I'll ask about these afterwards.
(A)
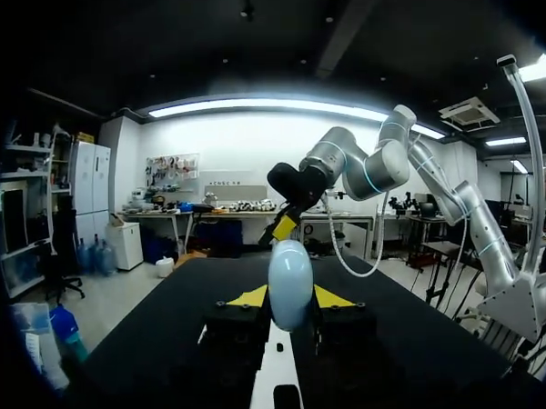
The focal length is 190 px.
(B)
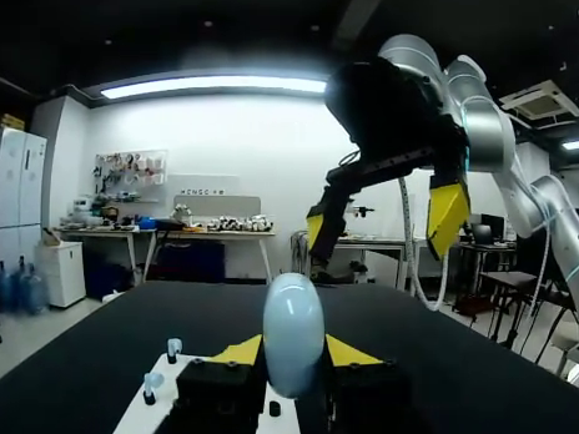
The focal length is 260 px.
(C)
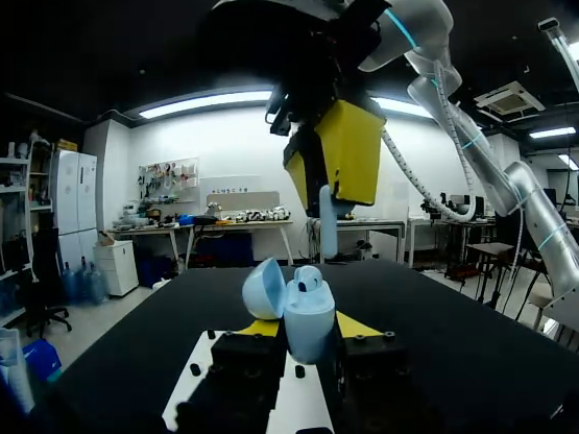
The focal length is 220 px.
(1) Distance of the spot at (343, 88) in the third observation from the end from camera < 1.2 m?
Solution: nope
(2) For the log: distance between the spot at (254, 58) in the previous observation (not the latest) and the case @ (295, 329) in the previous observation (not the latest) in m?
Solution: about 3.32 m
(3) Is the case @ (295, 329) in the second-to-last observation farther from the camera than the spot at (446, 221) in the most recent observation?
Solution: nope
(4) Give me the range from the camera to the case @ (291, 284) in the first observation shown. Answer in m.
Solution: about 0.09 m
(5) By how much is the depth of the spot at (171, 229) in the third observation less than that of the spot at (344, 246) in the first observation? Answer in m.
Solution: 0.62 m
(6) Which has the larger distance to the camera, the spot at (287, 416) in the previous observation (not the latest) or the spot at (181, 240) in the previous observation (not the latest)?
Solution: the spot at (181, 240) in the previous observation (not the latest)
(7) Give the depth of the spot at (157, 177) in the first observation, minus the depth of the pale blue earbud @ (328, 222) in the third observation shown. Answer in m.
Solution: 2.98 m
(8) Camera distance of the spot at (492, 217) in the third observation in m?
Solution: about 2.37 m
